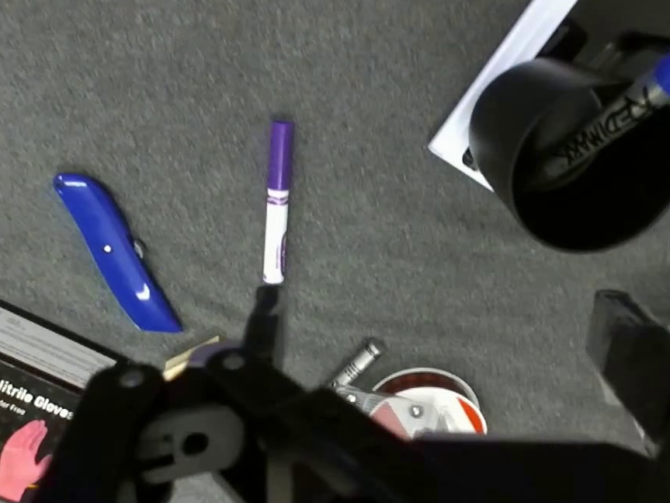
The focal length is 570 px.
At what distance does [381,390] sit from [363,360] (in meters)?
0.031

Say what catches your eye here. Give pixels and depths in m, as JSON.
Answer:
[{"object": "mug", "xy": [585, 214], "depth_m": 0.301}, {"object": "purple marker", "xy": [278, 202], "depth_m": 0.390}]

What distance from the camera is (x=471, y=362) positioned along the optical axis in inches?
18.22

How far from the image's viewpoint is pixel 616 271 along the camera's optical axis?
1.387 ft

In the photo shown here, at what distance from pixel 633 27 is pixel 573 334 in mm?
228

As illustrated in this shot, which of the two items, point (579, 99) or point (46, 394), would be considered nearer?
point (579, 99)

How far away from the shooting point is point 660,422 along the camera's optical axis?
0.419 ft

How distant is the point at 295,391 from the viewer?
0.348 feet

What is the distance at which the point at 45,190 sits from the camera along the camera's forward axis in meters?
0.399

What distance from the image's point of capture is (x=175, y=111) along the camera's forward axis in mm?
374

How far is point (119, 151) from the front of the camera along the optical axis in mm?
386

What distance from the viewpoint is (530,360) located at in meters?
0.461

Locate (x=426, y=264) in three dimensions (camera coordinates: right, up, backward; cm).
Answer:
(6.8, -1.0, -42.4)

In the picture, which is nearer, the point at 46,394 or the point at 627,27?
the point at 627,27

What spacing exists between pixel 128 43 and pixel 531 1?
0.813ft

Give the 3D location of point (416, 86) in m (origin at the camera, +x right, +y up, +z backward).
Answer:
(0.052, 0.106, -0.366)

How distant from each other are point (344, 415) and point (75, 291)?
39.5 centimetres

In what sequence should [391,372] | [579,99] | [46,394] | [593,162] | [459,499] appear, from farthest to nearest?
[391,372] > [46,394] > [593,162] > [579,99] > [459,499]
